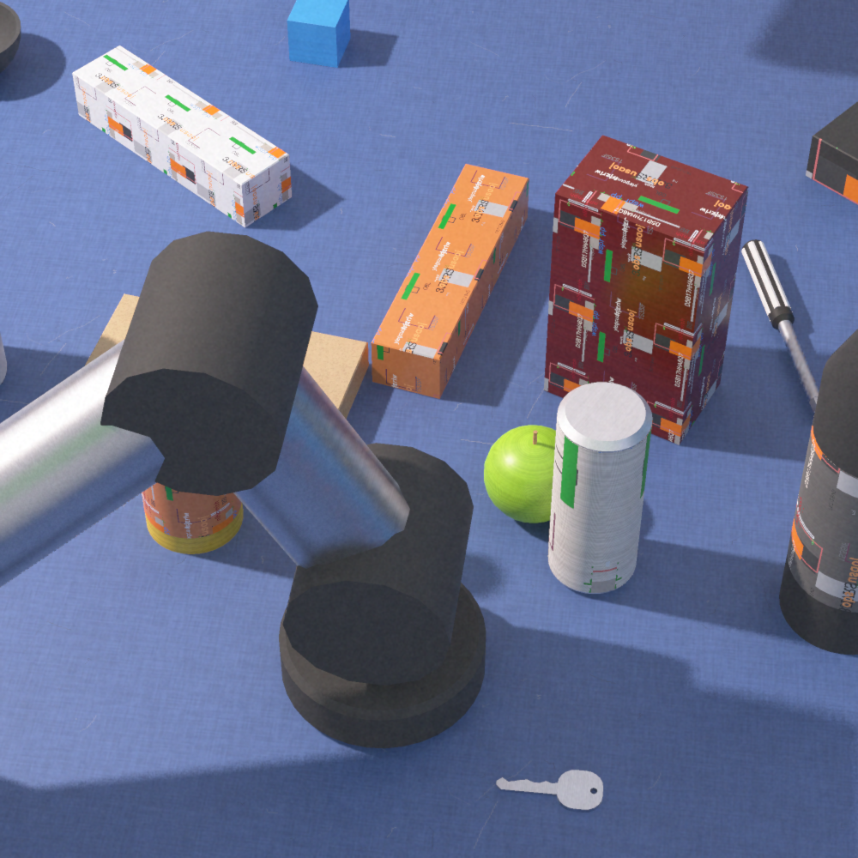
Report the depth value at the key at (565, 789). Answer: 115.5 centimetres from the camera.
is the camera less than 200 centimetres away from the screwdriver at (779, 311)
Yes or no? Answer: Yes.
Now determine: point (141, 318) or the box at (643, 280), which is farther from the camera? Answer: That's the box at (643, 280).
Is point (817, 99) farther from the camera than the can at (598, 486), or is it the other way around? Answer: point (817, 99)
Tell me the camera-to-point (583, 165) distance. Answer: It's 125.7 centimetres away.
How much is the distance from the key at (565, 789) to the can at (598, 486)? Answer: It comes to 16.8 centimetres.
